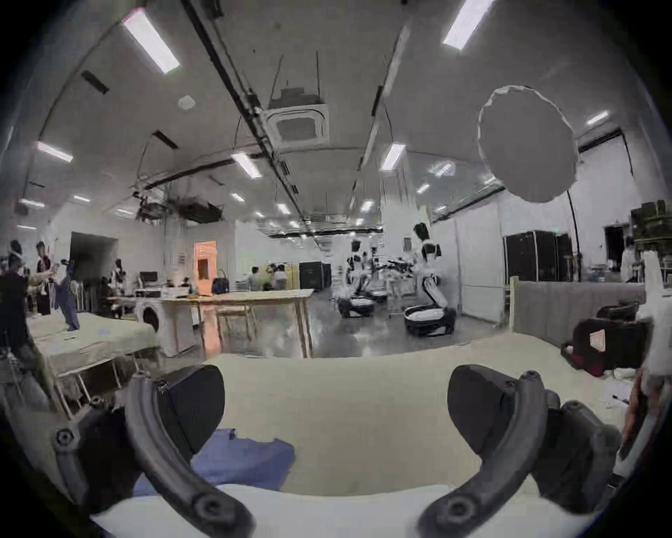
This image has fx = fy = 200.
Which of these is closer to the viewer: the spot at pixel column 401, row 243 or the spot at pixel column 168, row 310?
spot at pixel column 168, row 310
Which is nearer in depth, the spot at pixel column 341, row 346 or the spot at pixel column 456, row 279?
spot at pixel column 341, row 346
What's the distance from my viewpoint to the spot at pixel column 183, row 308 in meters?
2.05
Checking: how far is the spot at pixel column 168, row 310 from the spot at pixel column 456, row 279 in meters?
4.36
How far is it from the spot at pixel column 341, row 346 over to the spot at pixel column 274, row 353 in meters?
0.85
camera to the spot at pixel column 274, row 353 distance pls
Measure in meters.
2.21
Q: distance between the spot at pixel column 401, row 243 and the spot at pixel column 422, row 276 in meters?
3.53
